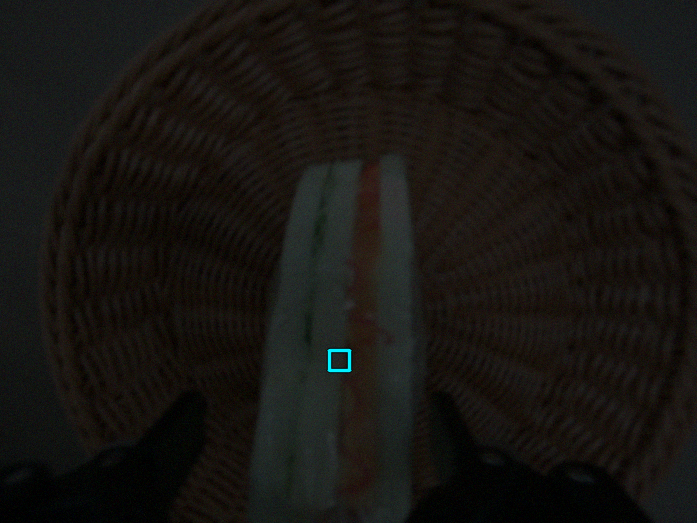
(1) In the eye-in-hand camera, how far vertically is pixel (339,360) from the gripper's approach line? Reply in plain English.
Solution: Looks like 0.027 m up.
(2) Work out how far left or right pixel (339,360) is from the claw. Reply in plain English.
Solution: Roughly 0.008 m right.
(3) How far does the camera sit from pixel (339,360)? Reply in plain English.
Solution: The depth is 0.137 m.
